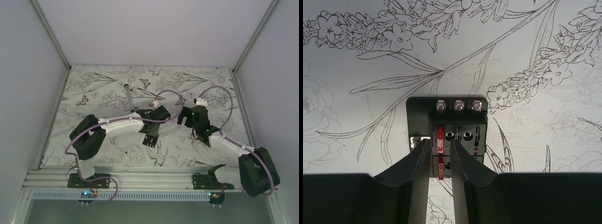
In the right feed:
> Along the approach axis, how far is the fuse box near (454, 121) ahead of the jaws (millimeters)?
21mm.
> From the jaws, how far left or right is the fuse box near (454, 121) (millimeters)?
Right: 17mm.
